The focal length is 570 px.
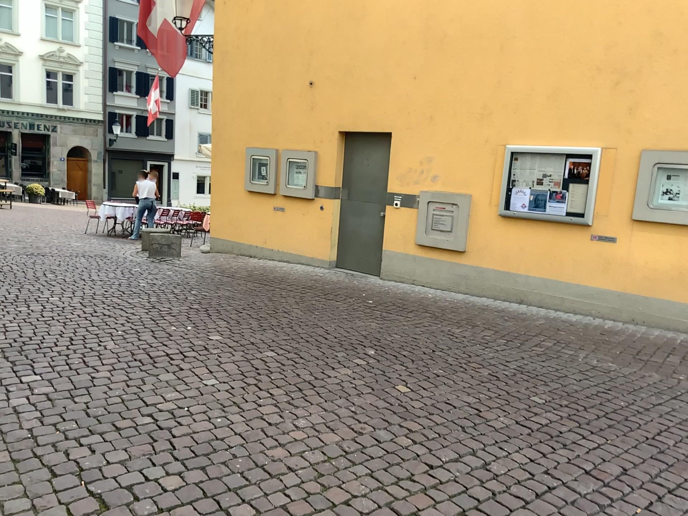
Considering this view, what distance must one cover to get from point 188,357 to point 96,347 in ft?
2.33

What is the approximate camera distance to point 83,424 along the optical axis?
2.94 metres

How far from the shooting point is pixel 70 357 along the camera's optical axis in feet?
12.9

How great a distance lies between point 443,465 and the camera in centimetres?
281

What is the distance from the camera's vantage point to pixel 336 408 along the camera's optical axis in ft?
11.3

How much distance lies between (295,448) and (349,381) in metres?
1.08

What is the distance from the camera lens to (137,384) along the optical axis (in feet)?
11.6

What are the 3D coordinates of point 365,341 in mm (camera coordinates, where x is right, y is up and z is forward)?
(234, -717, 4945)

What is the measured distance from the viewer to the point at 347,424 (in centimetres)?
321

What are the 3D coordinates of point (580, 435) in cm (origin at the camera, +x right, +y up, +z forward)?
(138, -101, 327)

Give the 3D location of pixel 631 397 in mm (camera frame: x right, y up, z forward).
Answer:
(2039, -970, 3984)

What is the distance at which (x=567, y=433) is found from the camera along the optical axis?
10.8ft

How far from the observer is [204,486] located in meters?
2.46

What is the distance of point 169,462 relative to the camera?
8.63ft

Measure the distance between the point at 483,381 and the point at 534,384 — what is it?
0.37m
